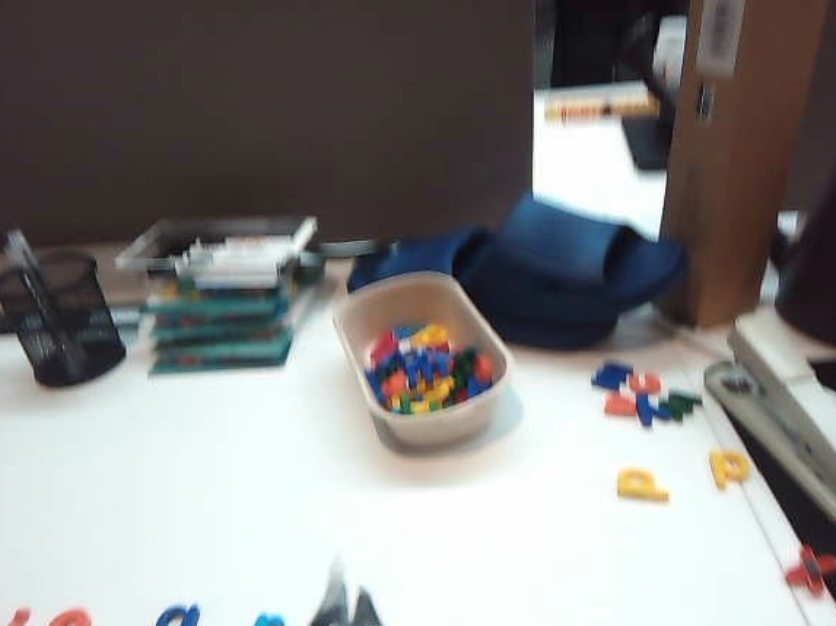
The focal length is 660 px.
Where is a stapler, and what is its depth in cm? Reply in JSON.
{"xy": [771, 390], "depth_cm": 45.6}
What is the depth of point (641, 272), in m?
0.545
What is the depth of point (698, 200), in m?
0.543
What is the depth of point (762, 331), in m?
0.467
